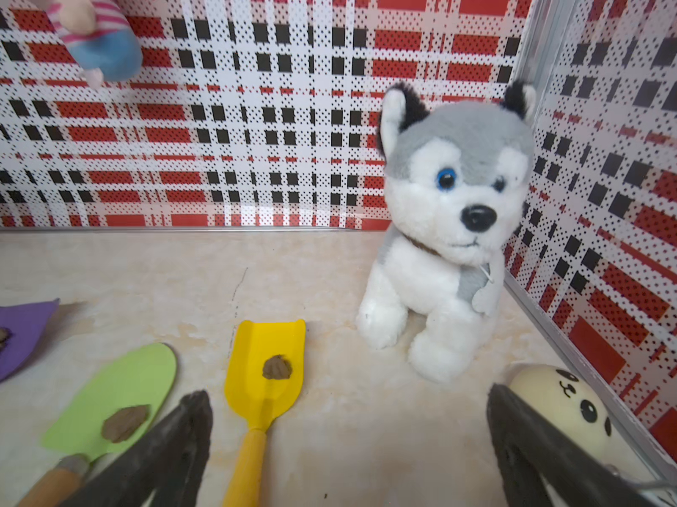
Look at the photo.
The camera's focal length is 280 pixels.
Query: Which vertical edge of the picture, left or right, is furthest from the husky plush?
Result: Left.
Query: Would a gripper entering from the right border of the photo reach the husky plush sooner than one entering from the left border?
Result: Yes.
